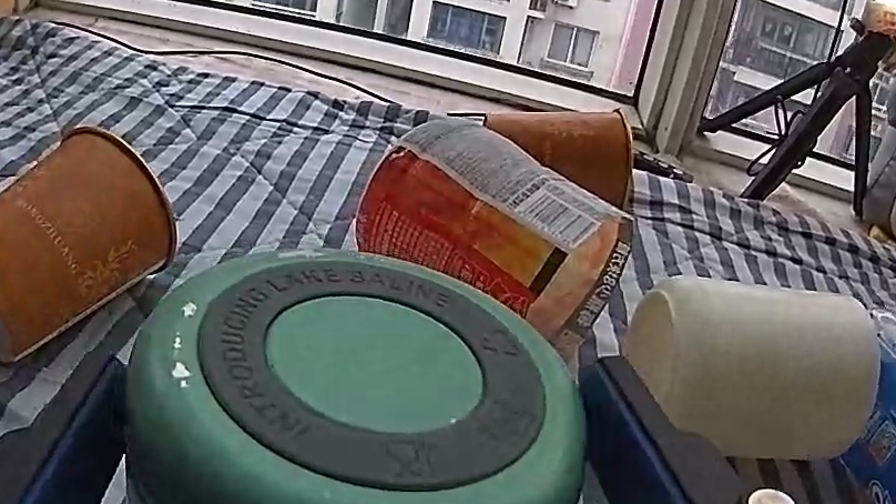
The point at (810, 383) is 0.049 m above the bed.
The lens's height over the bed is 0.191 m.
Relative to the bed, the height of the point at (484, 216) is 0.066 m.
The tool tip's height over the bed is 0.100 m.
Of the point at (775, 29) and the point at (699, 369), the point at (775, 29) is higher.
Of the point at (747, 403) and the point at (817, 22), the point at (817, 22) is higher.
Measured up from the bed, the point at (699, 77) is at 0.058 m.
